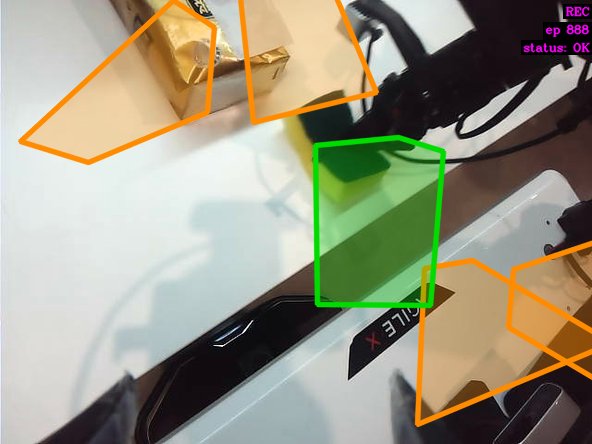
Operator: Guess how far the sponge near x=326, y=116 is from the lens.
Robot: Approximately 0.410 m.
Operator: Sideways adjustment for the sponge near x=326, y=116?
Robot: Best guess: 0.027 m right.
